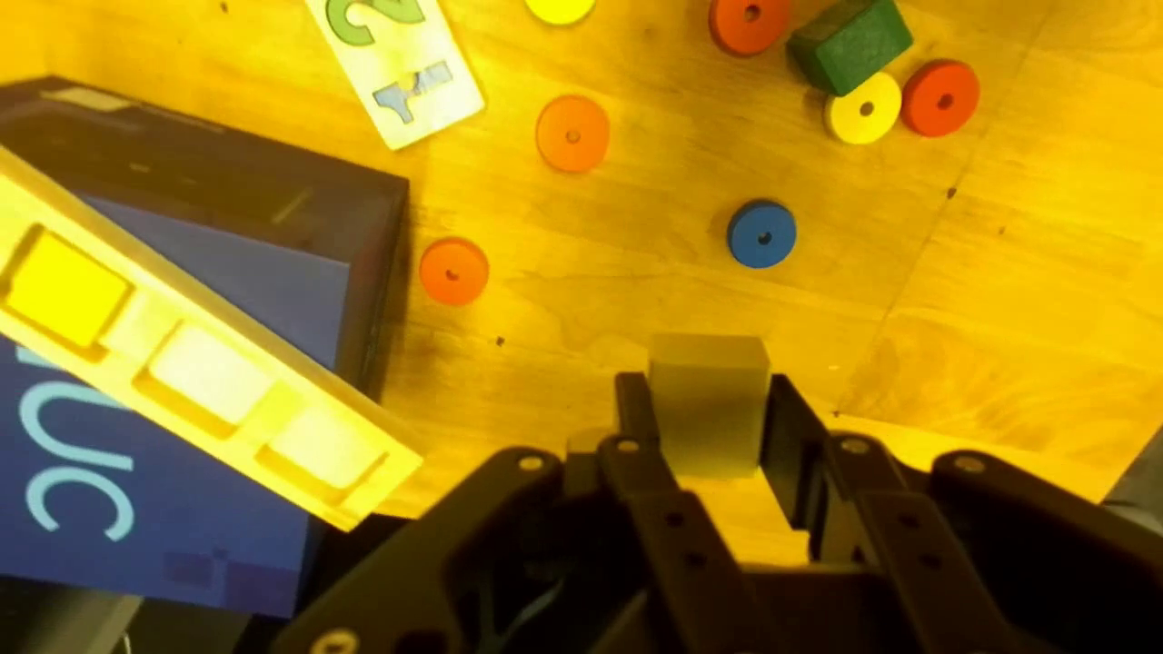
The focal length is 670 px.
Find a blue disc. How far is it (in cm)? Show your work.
Location: (760, 230)
Opposite edges: (728, 234), (796, 234)
Size in the image = 796 - 728 = 68 px
True size ≈ 3.8 cm
Depth = focal length * true size / size in the image = 670 * 3.8 / 68 = 37.4 cm
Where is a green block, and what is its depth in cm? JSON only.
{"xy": [841, 48], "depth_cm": 29.3}
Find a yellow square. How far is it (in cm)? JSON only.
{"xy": [66, 293], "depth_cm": 22.8}
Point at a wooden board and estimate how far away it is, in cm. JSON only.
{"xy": [955, 314], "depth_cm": 40.5}
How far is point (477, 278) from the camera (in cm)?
36.9
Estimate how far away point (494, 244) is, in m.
0.370
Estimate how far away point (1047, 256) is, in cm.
39.0
